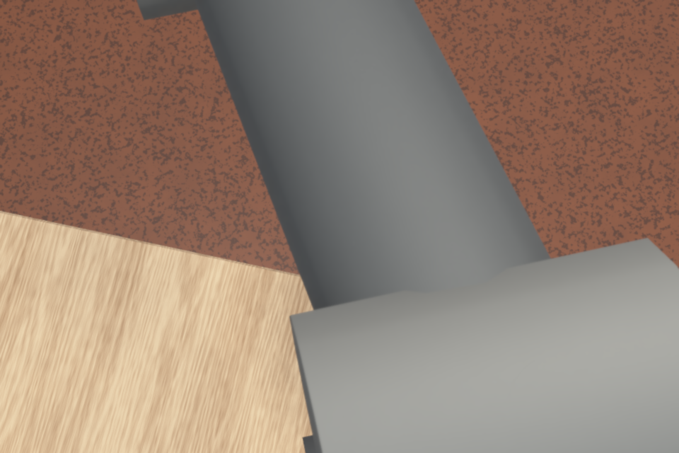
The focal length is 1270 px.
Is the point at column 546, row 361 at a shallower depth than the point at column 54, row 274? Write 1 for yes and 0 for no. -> 1
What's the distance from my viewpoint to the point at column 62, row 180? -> 1644 millimeters
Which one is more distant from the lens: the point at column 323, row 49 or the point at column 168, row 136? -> the point at column 168, row 136
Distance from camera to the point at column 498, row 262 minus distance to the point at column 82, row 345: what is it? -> -539 millimeters
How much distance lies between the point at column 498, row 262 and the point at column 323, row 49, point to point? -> 88 millimeters
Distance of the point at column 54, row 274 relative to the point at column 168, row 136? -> 797 millimeters
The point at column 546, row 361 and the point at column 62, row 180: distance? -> 1412 millimeters
